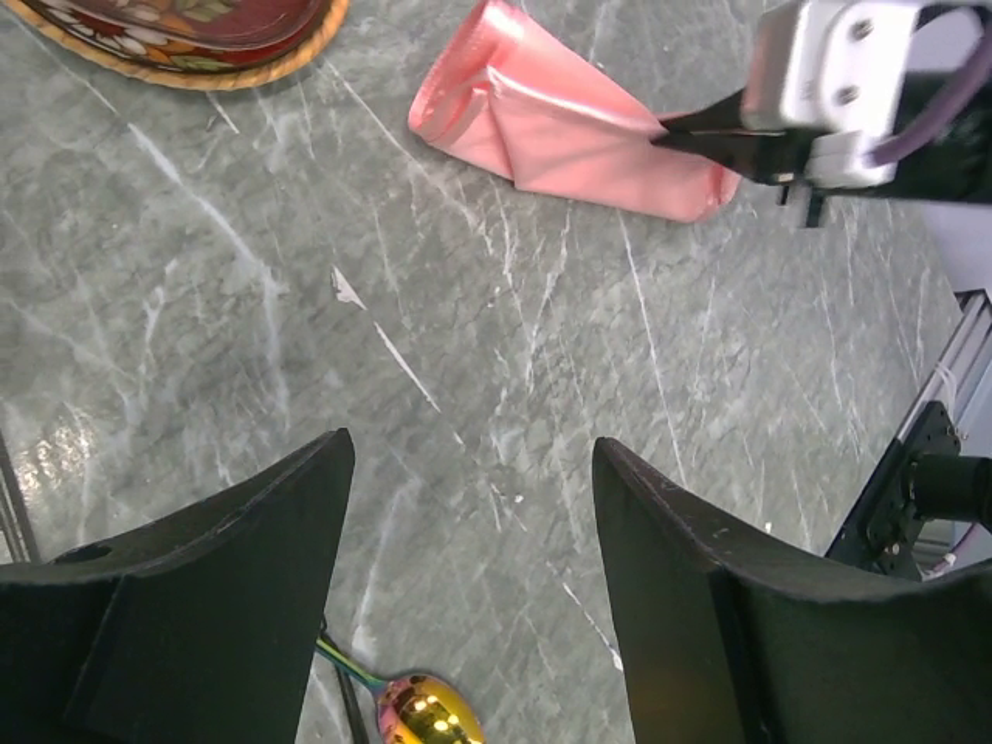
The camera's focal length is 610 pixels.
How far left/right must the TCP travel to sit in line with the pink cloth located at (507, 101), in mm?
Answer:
10 mm to the right
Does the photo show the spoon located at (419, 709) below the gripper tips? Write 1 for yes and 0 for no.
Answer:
1
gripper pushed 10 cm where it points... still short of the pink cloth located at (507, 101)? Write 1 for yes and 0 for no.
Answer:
1
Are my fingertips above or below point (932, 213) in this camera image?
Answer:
below
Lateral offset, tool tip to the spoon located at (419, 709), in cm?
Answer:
3.3 cm to the left
